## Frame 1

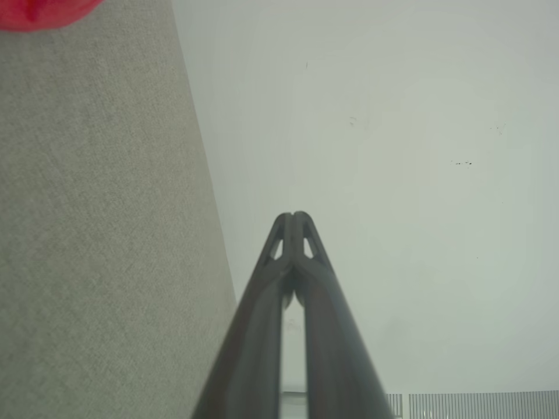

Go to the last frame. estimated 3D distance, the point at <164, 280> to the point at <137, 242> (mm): 58
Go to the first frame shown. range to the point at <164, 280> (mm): 277
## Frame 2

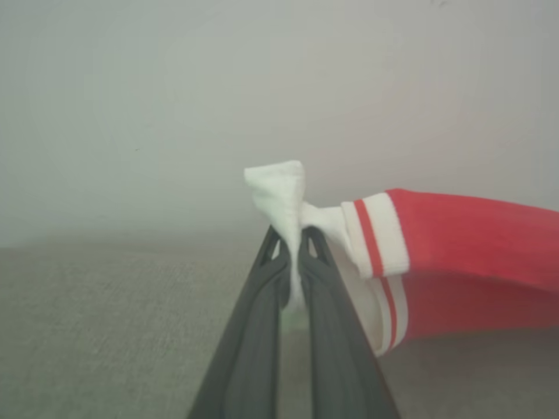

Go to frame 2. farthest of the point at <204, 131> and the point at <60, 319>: point at <204, 131>
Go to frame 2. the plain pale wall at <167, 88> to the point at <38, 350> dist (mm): 275
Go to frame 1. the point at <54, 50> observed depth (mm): 160
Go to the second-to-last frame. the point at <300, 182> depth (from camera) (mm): 646
